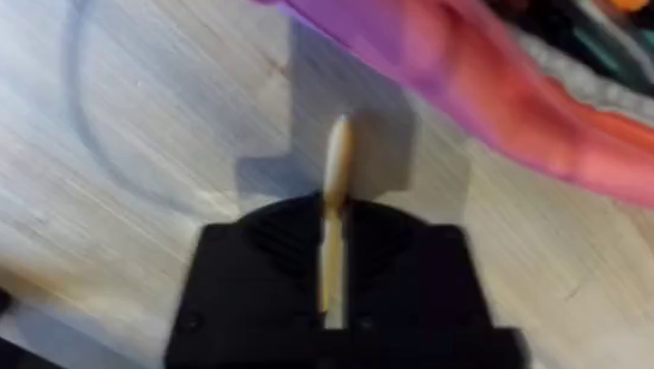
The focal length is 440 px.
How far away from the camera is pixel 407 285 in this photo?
5.54 inches

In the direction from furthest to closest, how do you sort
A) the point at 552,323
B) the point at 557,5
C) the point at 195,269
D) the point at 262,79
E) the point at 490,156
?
1. the point at 552,323
2. the point at 490,156
3. the point at 262,79
4. the point at 195,269
5. the point at 557,5

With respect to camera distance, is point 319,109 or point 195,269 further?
point 319,109

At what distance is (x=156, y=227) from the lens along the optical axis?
0.711ft

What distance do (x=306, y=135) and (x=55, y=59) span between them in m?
0.102

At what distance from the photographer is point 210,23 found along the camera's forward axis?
0.528 ft

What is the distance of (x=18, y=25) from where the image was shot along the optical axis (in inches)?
6.34

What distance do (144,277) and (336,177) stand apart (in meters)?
0.121

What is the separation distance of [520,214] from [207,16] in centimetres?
16.8

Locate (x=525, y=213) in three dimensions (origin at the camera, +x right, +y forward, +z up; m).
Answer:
(0.097, 0.215, -0.014)

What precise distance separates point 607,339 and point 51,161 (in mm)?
323

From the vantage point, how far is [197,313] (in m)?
0.135

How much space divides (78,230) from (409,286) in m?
0.168

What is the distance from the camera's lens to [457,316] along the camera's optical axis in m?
0.130

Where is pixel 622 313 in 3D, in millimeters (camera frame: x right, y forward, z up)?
(172, 259, -75)

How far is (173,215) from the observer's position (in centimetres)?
21.3

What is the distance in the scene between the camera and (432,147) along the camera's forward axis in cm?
19.2

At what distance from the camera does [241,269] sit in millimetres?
152

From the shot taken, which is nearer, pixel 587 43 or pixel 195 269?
pixel 587 43

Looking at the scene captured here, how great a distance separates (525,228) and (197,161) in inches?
6.37

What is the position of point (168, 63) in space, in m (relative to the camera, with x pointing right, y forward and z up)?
(-0.062, 0.170, 0.047)

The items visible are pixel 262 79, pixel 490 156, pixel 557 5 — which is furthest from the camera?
pixel 490 156

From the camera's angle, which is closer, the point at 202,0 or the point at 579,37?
the point at 579,37
